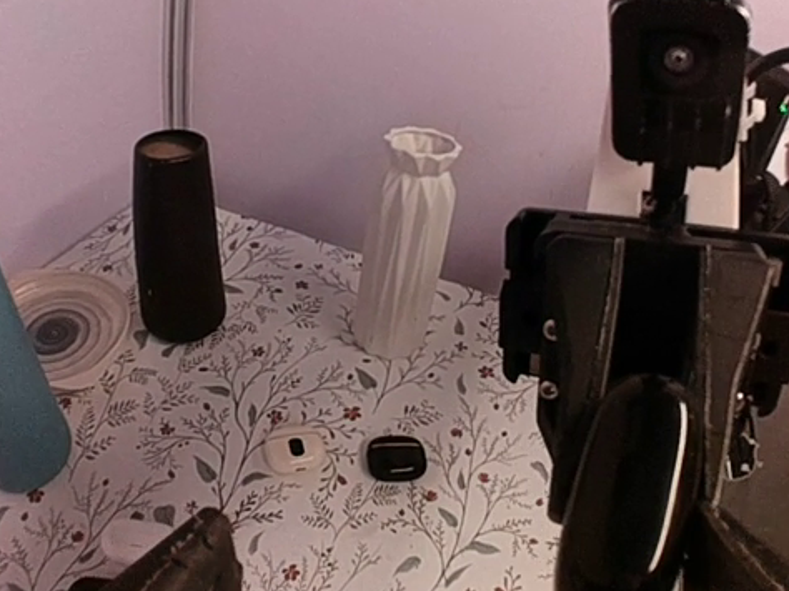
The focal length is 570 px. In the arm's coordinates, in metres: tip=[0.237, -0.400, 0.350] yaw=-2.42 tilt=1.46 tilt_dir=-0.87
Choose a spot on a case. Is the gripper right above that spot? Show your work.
Case: at (631, 506)
Spot straight below the gripper: below the picture
Offset right in the picture ≈ 0.025 m
Offset up in the picture ≈ -0.002 m
Picture right, in the arm's axes = (cos(yaw), sin(yaw)) = (cos(-2.42), sin(-2.42)) = (-0.751, -0.661)
Picture up, in the arm's axes = (-sin(yaw), cos(yaw)) = (0.661, -0.751)
Move = offset right × picture right + offset up × picture up = 0.025 × (-0.751, -0.661) + (-0.002) × (0.661, -0.751) = (-0.020, -0.015) m
New position = tip + move = (0.237, -0.400) + (-0.020, -0.015) = (0.217, -0.415) m
Length of the move = √((-0.020)² + (-0.015)²) = 0.025 m
Lined up (within 0.02 m)? 0.025 ≥ 0.02, so no
